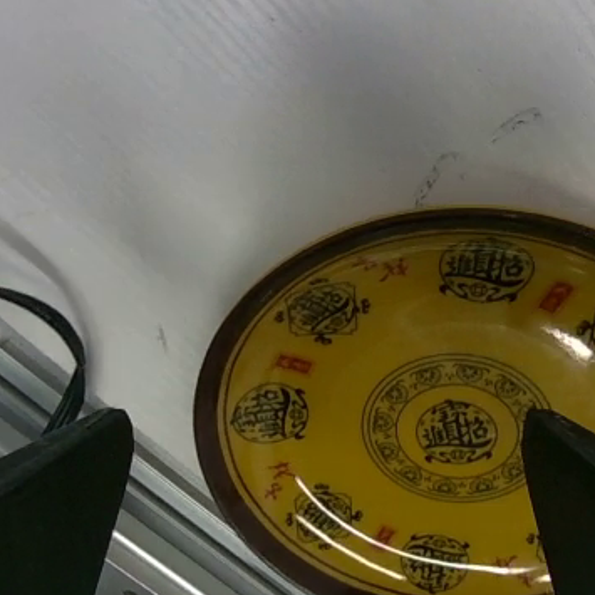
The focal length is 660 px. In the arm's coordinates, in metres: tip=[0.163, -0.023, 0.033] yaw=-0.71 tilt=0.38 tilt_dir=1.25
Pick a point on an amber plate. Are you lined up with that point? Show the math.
Amber plate: at (372, 379)
Where the gripper would land: (346, 351)
Offset right in the image ≈ 0.007 m
Offset up in the image ≈ -0.010 m
Image right, in the arm's axes = (cos(yaw), sin(yaw)) = (cos(-0.71), sin(-0.71)) = (0.758, -0.652)
Image up, in the arm's axes = (-sin(yaw), cos(yaw)) = (0.652, 0.758)
Move = offset right · image right + offset up · image up = 0.007 · (0.758, -0.652) + (-0.010) · (0.652, 0.758) = (-0.001, -0.012) m
Goal = tip + move = (0.163, -0.023) + (-0.001, -0.012) = (0.162, -0.035) m
Length of the move = √((-0.001)² + (-0.012)²) = 0.012 m
Lined up (within 0.02 m)? 0.012 < 0.02, so yes
